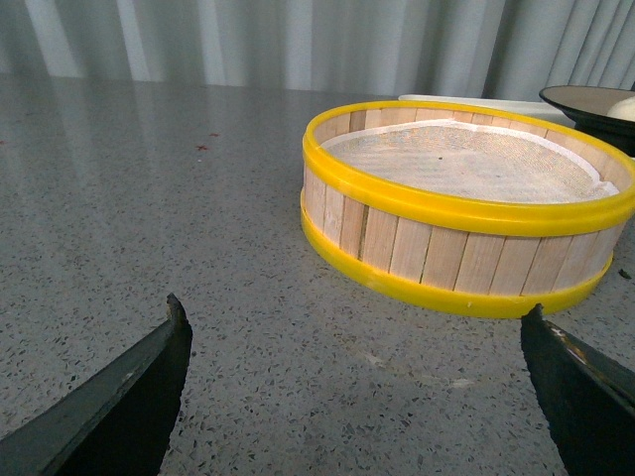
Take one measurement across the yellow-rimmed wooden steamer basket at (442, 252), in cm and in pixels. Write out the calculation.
Physical size ≈ 18.2 cm
Edges: (304, 183), (619, 235)
Size in the image = √((619 − 304)² + (235 − 183)²) = 319 px
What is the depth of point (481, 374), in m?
0.182
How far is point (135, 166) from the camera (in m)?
0.378
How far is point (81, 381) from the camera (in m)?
0.168
